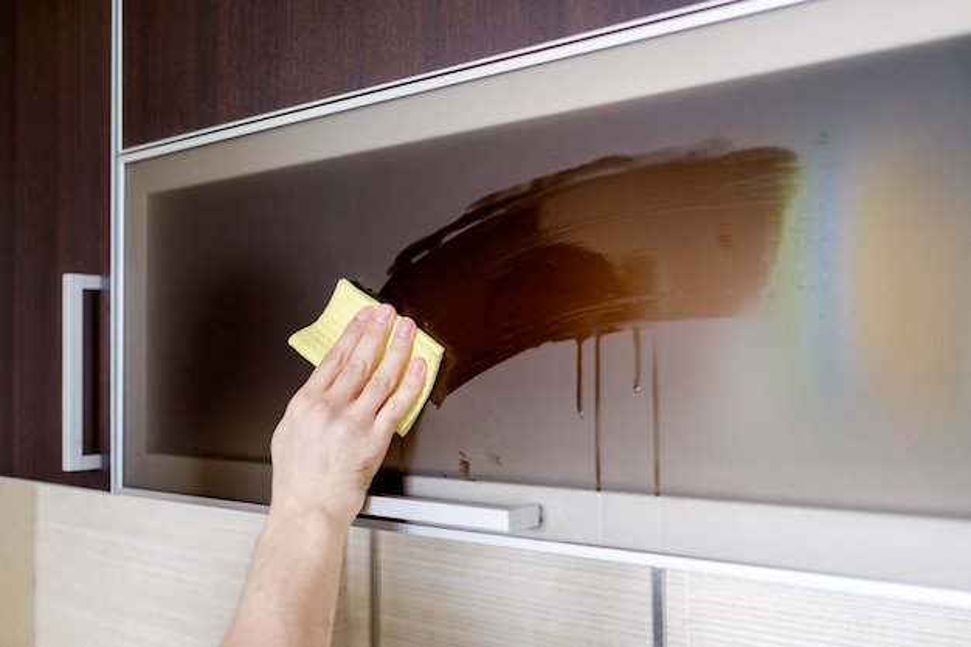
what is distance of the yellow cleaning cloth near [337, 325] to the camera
0.843 m

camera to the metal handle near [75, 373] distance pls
1.001 m

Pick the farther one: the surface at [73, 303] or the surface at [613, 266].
The surface at [73, 303]

